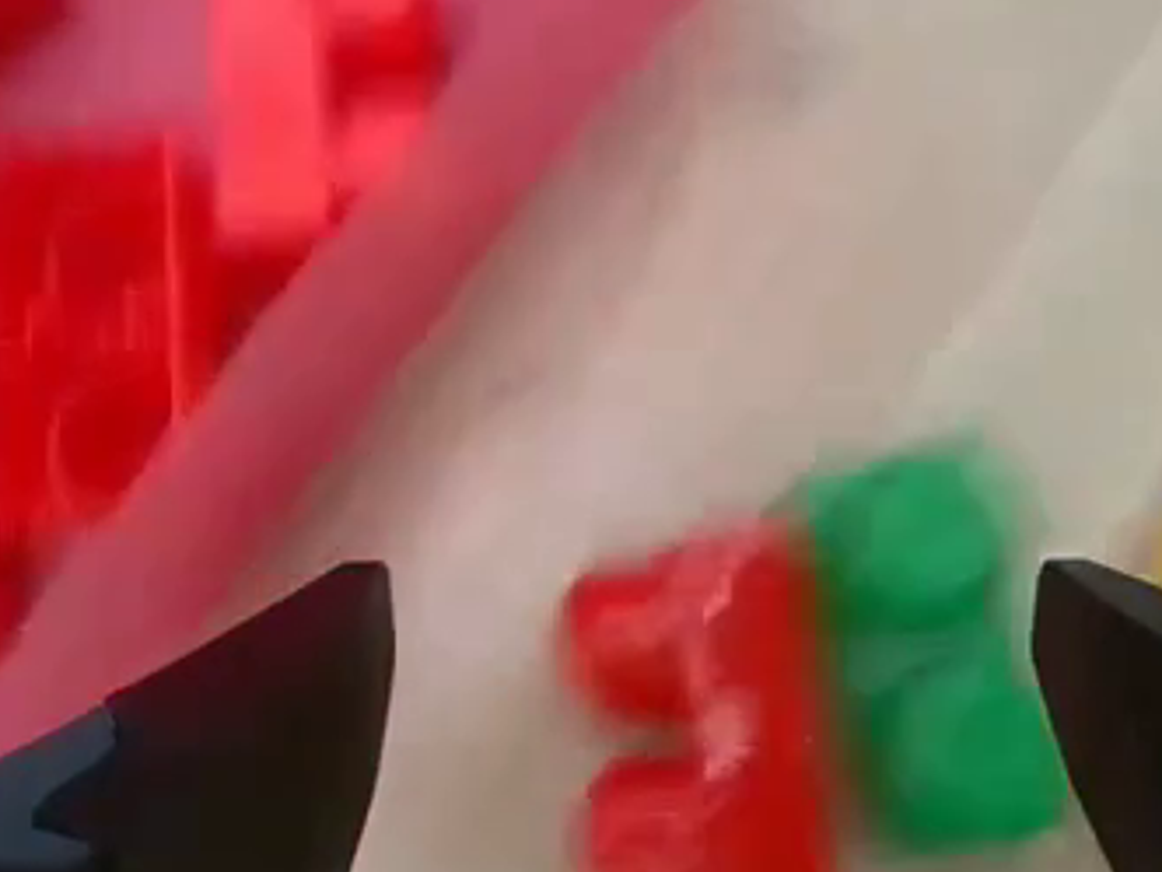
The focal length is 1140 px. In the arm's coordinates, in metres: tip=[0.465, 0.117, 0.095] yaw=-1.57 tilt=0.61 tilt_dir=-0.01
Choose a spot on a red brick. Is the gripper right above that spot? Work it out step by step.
Red brick: at (694, 754)
Spot straight below the gripper: (669, 668)
Gap right in the picture: about 0.004 m
Gap up in the picture: about -0.013 m
Picture right, in the arm's axes = (cos(yaw), sin(yaw)) = (cos(-1.57), sin(-1.57)) = (0.001, -1.000)
Picture up, in the arm's axes = (-sin(yaw), cos(yaw)) = (1.000, 0.001)
Move = gap right * picture right + gap up * picture up = 0.004 * (0.001, -1.000) + (-0.013) * (1.000, 0.001) = (-0.013, -0.004) m
Target = tip + move = (0.465, 0.117) + (-0.013, -0.004) = (0.452, 0.113) m
Length of the move = sqrt((-0.013)^2 + (-0.004)^2) = 0.014 m
Lined up (within 0.02 m)? 0.014 < 0.02, so yes
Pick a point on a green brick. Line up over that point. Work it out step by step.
Green brick: at (925, 663)
Spot straight below the gripper: (669, 668)
Gap right in the picture: about 0.037 m
Gap up in the picture: about 0.000 m
Picture right, in the arm's axes = (cos(yaw), sin(yaw)) = (cos(-1.57), sin(-1.57)) = (0.001, -1.000)
Picture up, in the arm's axes = (-sin(yaw), cos(yaw)) = (1.000, 0.001)
Move = gap right * picture right + gap up * picture up = 0.037 * (0.001, -1.000) + 0.000 * (1.000, 0.001) = (0.000, -0.037) m
Target = tip + move = (0.465, 0.117) + (0.000, -0.037) = (0.465, 0.080) m
Length of the move = sqrt(0.000^2 + (-0.037)^2) = 0.037 m
Lined up before the move (within 0.02 m)? 0.037 >= 0.02, so no
